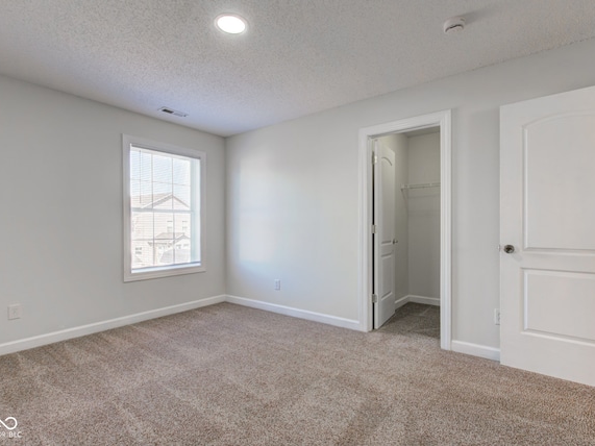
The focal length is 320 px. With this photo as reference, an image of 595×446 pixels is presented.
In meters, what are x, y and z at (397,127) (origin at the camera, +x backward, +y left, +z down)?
(-3.16, -1.00, -0.95)

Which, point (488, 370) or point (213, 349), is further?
point (213, 349)

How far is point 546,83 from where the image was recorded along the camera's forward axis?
2.43 metres

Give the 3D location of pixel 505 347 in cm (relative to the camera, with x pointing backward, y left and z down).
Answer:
(-248, -165, 99)

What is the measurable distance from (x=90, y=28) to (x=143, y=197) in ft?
6.93

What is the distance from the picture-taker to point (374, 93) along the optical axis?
3.24 meters

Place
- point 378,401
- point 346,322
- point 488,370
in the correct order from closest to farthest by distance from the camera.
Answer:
point 378,401, point 488,370, point 346,322

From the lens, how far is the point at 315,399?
6.84 ft

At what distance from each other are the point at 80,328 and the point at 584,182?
15.1ft

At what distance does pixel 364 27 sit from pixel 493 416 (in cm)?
259

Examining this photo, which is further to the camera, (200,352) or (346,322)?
(346,322)

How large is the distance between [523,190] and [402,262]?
2.41 meters

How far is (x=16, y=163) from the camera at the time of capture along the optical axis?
299cm

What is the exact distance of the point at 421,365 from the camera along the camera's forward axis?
2.56 metres

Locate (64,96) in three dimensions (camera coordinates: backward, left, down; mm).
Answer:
(-3284, 2335, -1270)

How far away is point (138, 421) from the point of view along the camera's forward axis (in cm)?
190

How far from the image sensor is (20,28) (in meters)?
2.22

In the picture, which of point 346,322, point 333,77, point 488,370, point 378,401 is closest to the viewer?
point 378,401

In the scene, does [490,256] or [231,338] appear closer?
[490,256]

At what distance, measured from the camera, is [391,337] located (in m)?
3.21

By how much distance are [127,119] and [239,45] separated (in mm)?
2089

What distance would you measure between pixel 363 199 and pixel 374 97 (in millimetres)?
1072

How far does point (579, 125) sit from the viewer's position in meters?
2.18
